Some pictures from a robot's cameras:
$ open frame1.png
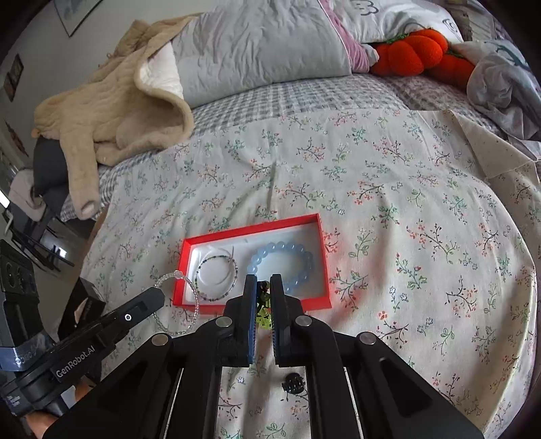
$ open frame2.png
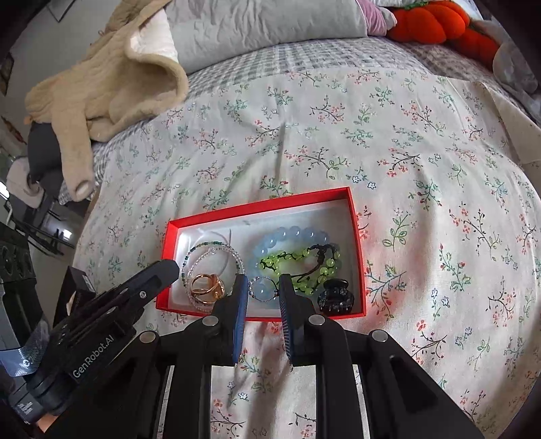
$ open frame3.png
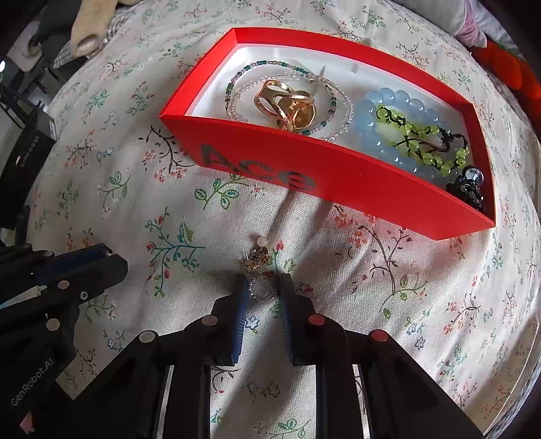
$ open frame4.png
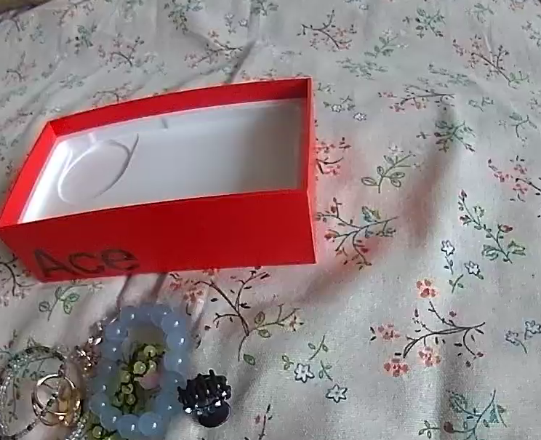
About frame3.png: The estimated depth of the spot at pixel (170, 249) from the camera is 12.2 cm.
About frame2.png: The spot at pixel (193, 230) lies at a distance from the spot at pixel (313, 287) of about 13.7 cm.
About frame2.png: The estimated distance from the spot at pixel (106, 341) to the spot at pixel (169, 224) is 14.2 cm.
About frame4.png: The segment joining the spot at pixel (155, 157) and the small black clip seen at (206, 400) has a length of 14.7 cm.
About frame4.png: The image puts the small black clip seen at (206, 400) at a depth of 18.3 cm.
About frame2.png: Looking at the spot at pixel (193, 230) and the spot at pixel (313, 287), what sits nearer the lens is the spot at pixel (313, 287).
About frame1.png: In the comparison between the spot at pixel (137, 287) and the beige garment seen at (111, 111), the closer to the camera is the spot at pixel (137, 287).
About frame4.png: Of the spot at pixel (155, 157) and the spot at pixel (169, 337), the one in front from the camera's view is the spot at pixel (169, 337).
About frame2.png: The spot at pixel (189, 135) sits 37.6 cm from the camera.
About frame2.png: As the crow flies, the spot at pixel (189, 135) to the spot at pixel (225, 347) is 41.0 cm.
